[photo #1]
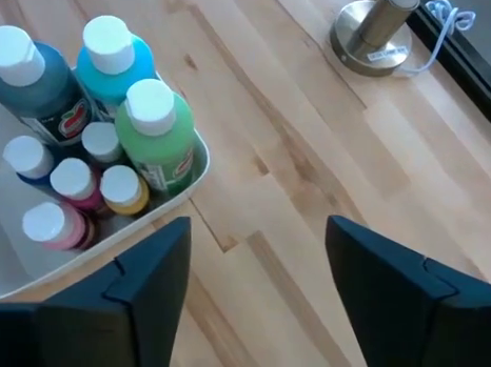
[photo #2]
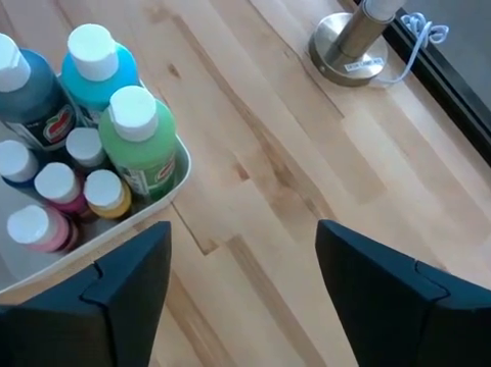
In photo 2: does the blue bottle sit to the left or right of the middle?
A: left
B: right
A
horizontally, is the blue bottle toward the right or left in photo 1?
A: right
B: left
B
